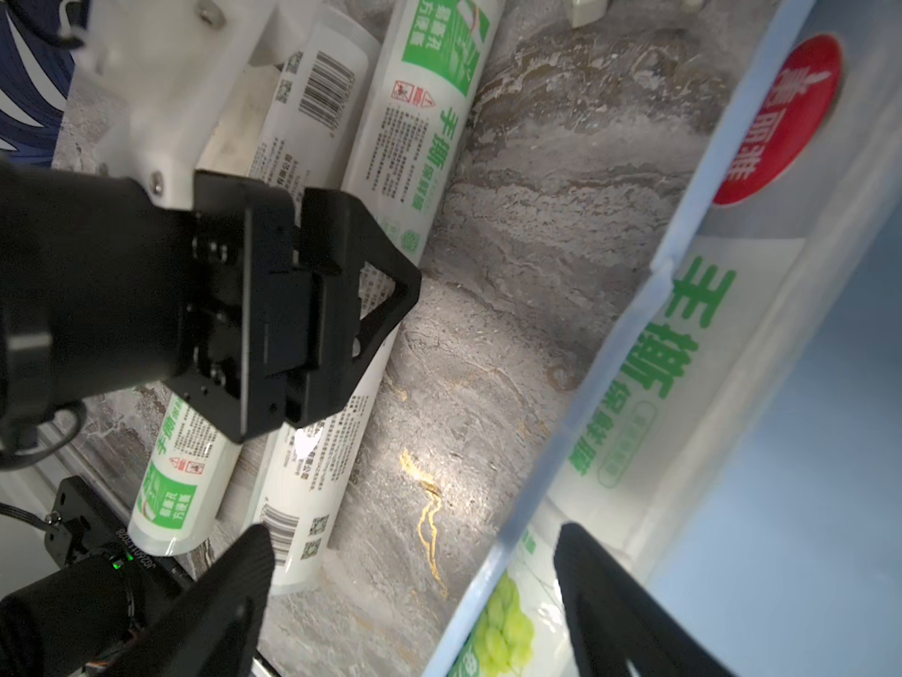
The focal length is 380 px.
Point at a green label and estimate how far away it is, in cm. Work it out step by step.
Position in the image: (447, 36)
Edges: (410, 28), (480, 52)
Apparent span = √((480 − 410)² + (52 − 28)²) = 74 px
Physical span ≈ 3.4 cm
Distance = focal length × physical span ÷ apparent span = 380 × 3.4 ÷ 74 = 17.5 cm
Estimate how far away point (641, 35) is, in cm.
17.1
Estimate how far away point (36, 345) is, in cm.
7.8
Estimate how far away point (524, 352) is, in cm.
18.8
